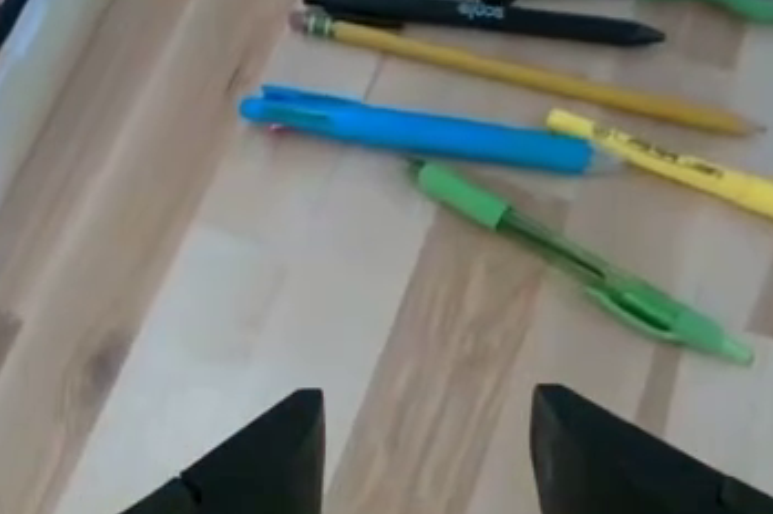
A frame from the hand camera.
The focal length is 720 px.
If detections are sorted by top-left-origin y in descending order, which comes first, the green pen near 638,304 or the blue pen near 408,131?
the green pen
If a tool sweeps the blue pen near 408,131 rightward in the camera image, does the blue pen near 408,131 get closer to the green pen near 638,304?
yes
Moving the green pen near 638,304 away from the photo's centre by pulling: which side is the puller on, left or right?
right
